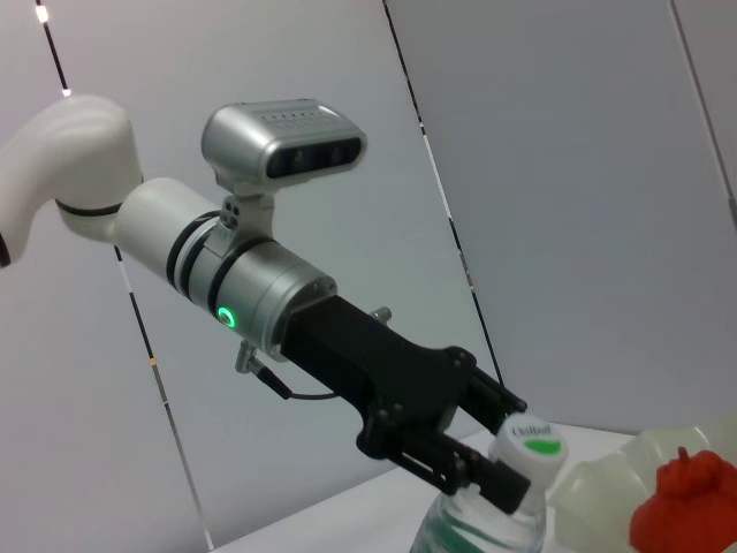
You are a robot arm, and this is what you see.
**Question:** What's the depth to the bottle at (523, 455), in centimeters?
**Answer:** That's 35.7 centimeters.

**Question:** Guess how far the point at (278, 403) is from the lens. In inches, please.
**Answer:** About 33.0 inches from the camera.

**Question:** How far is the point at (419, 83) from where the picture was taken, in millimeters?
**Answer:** About 890 millimeters.

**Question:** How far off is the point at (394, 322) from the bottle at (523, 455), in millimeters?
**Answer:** It comes to 535 millimeters.

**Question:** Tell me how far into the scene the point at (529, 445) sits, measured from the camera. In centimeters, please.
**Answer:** About 36.1 centimeters from the camera.

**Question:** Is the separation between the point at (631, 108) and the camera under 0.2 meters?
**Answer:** no

